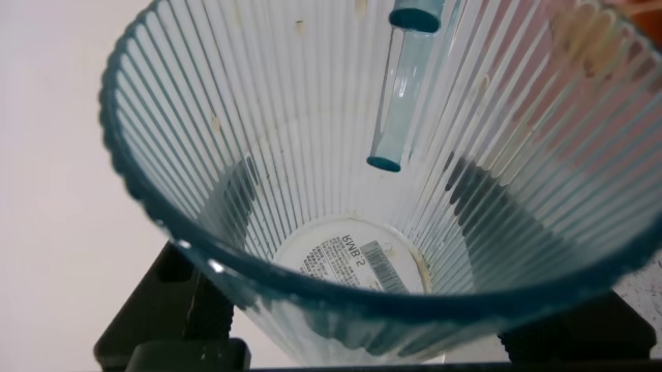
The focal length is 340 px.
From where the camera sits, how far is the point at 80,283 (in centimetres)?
30.0

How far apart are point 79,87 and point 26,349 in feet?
0.80

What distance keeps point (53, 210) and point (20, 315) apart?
3.78 inches

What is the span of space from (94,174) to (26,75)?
118mm

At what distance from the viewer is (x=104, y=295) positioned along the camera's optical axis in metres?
0.30

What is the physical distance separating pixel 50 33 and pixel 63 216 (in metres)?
0.18

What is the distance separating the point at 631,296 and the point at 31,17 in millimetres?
548

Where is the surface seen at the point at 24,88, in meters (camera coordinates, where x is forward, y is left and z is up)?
(0.316, 0.287, 0.092)

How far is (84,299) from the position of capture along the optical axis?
0.980 ft

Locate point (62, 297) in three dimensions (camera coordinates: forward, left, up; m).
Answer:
(0.298, 0.236, -0.101)

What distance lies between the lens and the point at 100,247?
0.30 metres

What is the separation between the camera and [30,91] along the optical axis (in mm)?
316

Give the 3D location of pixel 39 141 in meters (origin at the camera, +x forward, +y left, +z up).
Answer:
(0.312, 0.268, 0.041)

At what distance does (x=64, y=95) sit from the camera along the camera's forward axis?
31.7 cm

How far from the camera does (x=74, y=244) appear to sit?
30.3 cm

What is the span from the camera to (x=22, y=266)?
29.9 cm

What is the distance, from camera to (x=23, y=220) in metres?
0.30
